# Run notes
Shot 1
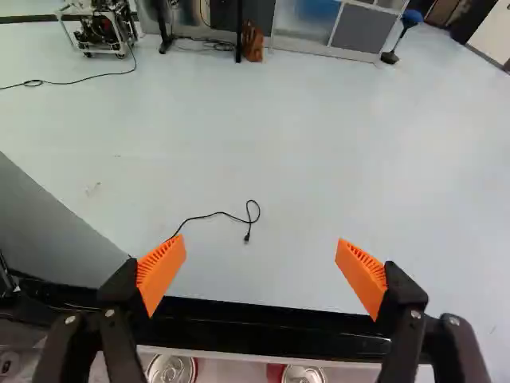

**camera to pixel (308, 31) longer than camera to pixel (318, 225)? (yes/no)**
yes

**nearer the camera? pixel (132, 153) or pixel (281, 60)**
pixel (132, 153)

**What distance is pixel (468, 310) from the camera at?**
1.05 meters

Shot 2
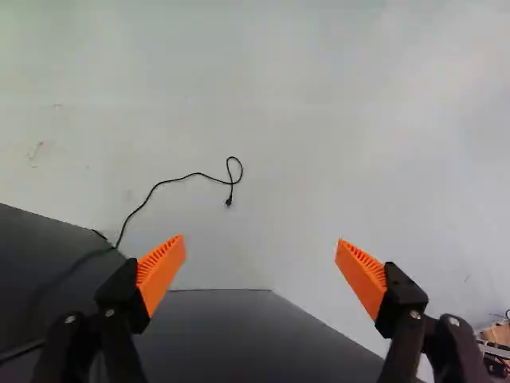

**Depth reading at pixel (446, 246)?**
1.14 meters

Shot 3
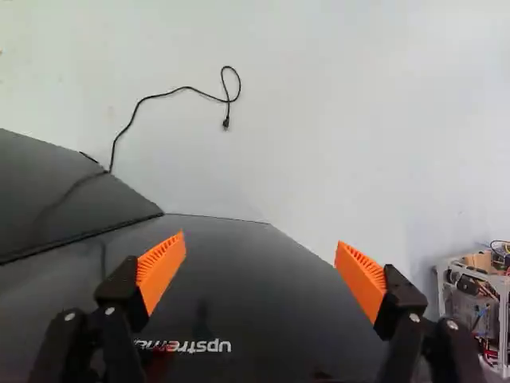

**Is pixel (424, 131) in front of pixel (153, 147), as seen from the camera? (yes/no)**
no

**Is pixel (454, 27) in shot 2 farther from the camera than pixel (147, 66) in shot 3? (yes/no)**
yes

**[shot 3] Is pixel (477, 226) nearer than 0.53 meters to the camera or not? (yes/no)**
no

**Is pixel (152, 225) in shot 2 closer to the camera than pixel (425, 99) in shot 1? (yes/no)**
yes

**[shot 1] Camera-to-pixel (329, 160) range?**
1.56 meters

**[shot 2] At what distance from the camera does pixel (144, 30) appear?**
1.24 meters

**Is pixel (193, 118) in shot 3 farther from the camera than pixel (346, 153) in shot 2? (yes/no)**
no

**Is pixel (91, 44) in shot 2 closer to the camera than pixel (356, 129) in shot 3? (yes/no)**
no

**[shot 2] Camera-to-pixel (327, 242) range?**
1.01 meters

